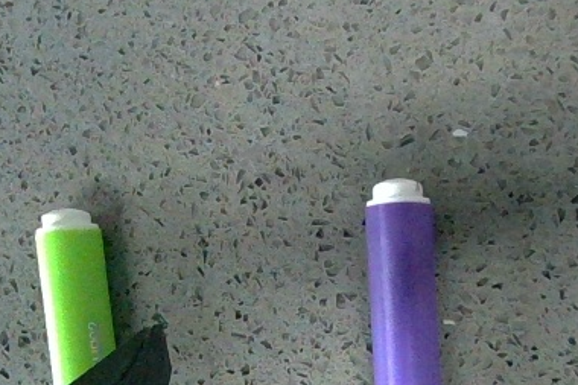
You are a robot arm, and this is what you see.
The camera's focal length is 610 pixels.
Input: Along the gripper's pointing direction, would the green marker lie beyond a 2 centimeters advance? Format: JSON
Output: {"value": true}
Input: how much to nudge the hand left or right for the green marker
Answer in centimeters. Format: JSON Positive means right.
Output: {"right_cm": -7.8}
